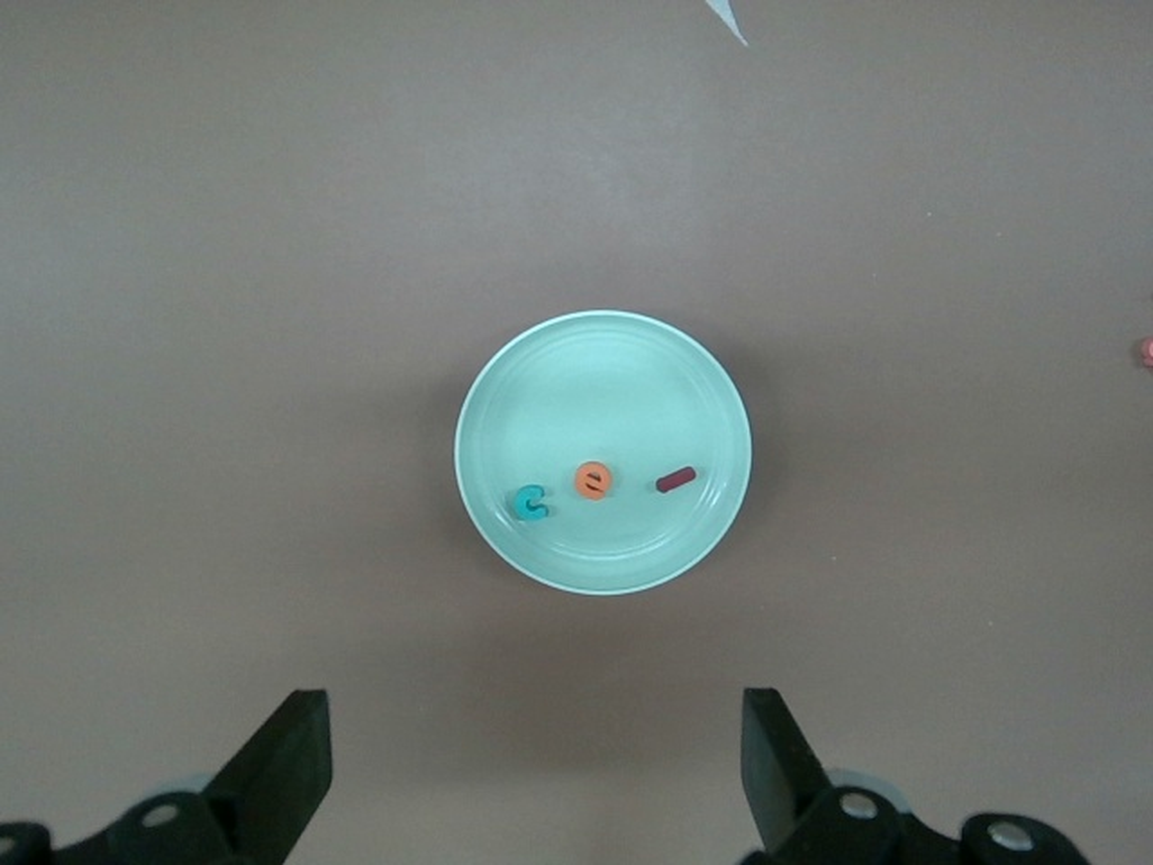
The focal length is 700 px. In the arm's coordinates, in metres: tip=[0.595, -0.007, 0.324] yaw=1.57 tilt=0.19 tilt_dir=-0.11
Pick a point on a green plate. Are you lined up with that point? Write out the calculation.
Green plate: pixel (618, 391)
Spot straight below the gripper: (575, 399)
Offset right in the image ≈ 0.030 m
Offset up in the image ≈ 0.005 m
Image right, in the arm's axes = (cos(yaw), sin(yaw)) = (cos(1.57), sin(1.57)) = (0.001, 1.000)
Image up, in the arm's axes = (-sin(yaw), cos(yaw)) = (-1.000, 0.001)
Move = offset right * image right + offset up * image up = 0.030 * (0.001, 1.000) + 0.005 * (-1.000, 0.001) = (-0.005, 0.030) m
Goal = tip + move = (0.595, -0.007) + (-0.005, 0.030) = (0.590, 0.023) m
Distance to move = sqrt((-0.005)^2 + 0.030^2) = 0.030 m
Lined up (within 0.02 m)? 0.030 >= 0.02, so no
